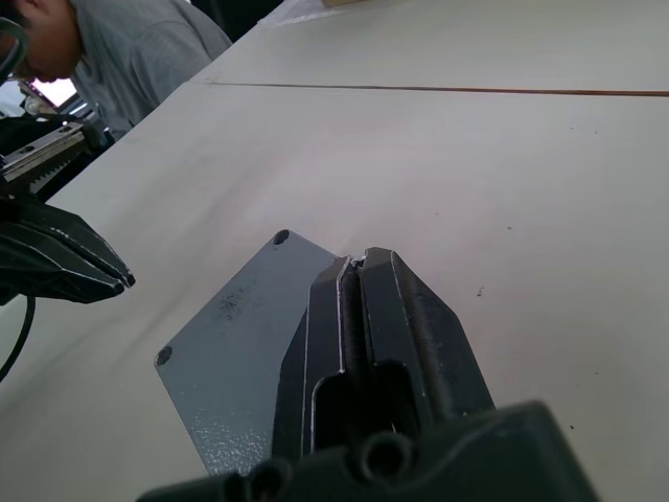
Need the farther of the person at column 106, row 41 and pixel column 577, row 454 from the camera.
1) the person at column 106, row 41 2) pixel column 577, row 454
1
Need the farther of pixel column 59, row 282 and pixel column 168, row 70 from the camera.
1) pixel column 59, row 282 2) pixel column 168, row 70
2
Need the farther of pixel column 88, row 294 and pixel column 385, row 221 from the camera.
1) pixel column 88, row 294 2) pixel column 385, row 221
2
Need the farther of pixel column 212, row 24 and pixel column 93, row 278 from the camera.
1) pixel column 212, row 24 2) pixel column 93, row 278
1
